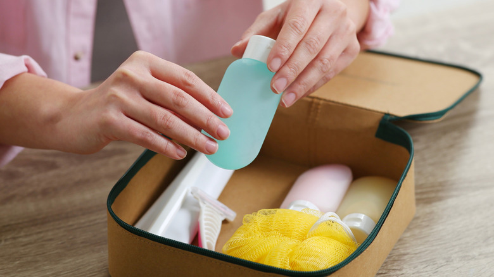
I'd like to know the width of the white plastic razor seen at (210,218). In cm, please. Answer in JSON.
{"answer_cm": 3.6}
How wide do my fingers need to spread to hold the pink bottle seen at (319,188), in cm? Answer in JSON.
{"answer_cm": 4.7}
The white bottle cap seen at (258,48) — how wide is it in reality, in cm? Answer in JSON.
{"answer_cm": 3.1}
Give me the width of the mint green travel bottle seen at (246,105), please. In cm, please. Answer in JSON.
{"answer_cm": 5.1}
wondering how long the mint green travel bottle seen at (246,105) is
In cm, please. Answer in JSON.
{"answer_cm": 11.5}
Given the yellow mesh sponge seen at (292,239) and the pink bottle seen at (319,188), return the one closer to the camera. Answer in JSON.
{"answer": "yellow mesh sponge"}
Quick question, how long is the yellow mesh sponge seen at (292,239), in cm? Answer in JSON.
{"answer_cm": 10.7}
